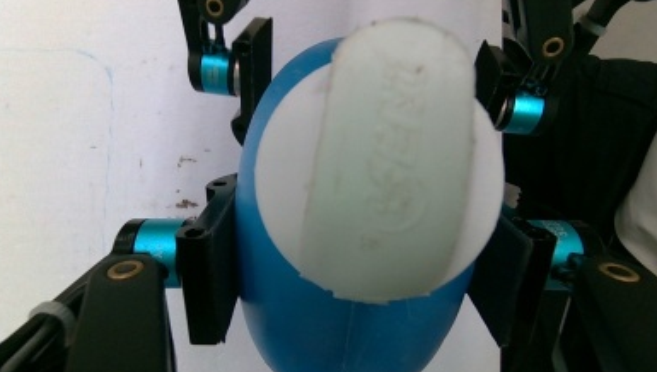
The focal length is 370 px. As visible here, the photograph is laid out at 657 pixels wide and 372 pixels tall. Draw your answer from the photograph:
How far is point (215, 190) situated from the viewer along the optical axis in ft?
0.342

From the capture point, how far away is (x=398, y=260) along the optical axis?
2.60 inches

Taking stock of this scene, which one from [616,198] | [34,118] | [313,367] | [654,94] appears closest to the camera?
[313,367]

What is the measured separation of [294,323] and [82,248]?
10.20 inches

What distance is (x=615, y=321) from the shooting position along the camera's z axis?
0.058 metres

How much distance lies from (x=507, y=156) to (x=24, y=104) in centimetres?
46.1

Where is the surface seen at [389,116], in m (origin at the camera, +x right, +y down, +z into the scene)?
(0.010, -0.011, 0.061)

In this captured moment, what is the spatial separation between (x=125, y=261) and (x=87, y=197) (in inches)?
9.76

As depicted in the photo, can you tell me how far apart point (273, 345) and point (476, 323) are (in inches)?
9.20

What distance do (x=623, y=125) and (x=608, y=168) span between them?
4.4 centimetres

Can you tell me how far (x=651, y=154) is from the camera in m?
0.364

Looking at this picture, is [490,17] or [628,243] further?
[628,243]

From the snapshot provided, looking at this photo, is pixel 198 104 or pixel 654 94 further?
pixel 654 94

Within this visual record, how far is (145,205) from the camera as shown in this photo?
0.902 feet

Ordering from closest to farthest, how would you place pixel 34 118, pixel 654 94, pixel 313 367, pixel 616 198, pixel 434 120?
pixel 434 120 → pixel 313 367 → pixel 34 118 → pixel 654 94 → pixel 616 198

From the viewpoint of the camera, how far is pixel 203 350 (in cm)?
26.9

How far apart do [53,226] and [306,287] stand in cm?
28.1

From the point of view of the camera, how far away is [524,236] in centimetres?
8.0

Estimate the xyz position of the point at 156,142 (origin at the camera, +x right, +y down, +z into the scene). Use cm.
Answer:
(-13.2, -3.3, 27.9)

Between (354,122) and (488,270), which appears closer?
(354,122)

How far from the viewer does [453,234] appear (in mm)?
65

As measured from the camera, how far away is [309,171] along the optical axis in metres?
0.068

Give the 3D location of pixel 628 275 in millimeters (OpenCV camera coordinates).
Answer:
(55, 17, 70)
